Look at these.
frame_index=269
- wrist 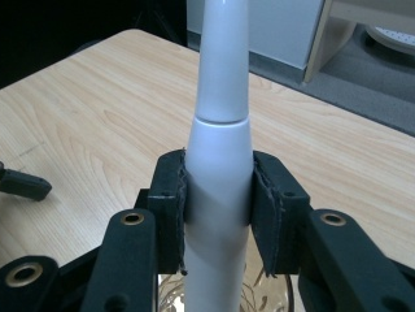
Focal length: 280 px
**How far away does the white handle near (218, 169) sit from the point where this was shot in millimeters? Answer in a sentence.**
From the lens, the white handle near (218, 169) is about 85 millimetres away.

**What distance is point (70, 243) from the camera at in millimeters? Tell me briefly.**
The depth of point (70, 243) is 230 millimetres.

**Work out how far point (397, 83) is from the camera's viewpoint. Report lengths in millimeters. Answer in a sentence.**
Relative to the camera, point (397, 83) sits at a depth of 1401 millimetres.

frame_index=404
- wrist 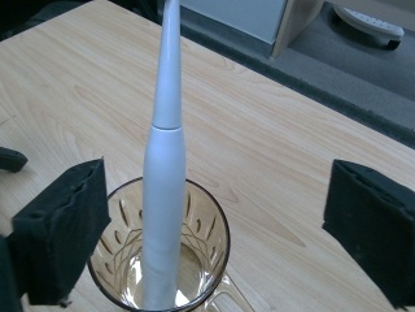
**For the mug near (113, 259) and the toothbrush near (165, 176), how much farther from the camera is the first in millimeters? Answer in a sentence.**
The range offset of the mug near (113, 259) beyond the toothbrush near (165, 176) is 41 millimetres.

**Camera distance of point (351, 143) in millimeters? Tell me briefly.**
The camera is separated from point (351, 143) by 339 millimetres.

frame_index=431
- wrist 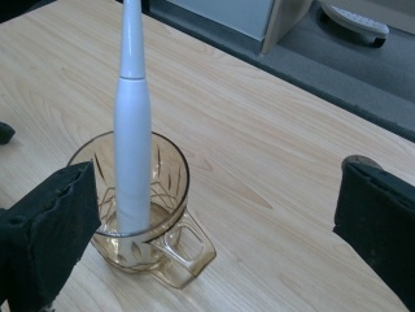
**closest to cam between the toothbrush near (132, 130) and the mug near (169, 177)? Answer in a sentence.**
Looking at the toothbrush near (132, 130) and the mug near (169, 177), the camera sits closer to the toothbrush.

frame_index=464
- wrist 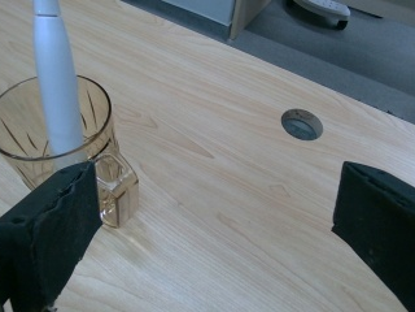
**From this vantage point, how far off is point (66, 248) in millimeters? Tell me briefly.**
The range from the camera to point (66, 248) is 69 millimetres.

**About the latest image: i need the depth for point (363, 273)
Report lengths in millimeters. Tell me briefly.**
The depth of point (363, 273) is 243 millimetres.

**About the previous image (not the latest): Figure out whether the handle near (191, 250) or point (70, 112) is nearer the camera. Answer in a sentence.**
Checking point (70, 112) against the handle near (191, 250), the one with less depth is the handle near (191, 250).

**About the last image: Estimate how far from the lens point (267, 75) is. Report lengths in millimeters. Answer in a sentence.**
From the look of it, point (267, 75) is 385 millimetres from the camera.

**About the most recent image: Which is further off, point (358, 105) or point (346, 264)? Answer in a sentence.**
Out of point (358, 105) and point (346, 264), the one further from the camera is point (358, 105).

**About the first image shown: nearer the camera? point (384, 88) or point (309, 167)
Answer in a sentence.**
Of point (384, 88) and point (309, 167), the shallower in depth is point (309, 167).

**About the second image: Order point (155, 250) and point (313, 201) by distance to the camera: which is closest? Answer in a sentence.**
In the comparison between point (155, 250) and point (313, 201), the closer to the camera is point (155, 250).

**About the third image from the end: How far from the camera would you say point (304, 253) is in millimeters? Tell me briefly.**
Measured from the camera, point (304, 253) is 256 millimetres away.

